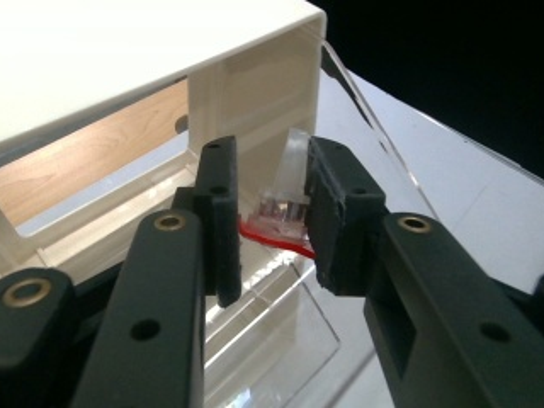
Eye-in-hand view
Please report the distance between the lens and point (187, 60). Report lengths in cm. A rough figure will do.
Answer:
approximately 11 cm
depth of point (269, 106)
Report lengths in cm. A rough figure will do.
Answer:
approximately 18 cm
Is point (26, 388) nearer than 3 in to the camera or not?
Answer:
yep
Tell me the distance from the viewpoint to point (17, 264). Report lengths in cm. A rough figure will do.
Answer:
approximately 18 cm
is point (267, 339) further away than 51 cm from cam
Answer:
nope
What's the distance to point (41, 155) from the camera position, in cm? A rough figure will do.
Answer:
approximately 41 cm
